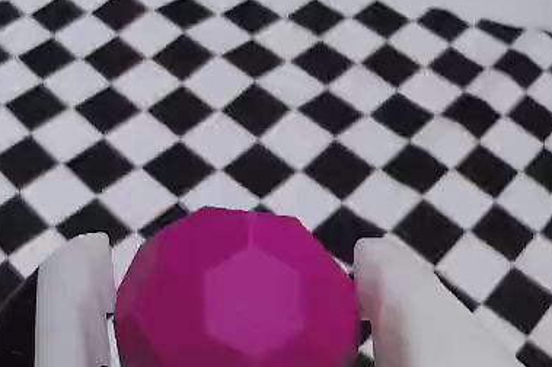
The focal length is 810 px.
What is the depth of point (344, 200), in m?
0.278
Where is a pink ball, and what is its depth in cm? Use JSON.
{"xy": [239, 319], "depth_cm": 10.9}
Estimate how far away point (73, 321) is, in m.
0.099
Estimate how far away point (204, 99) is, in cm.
30.5
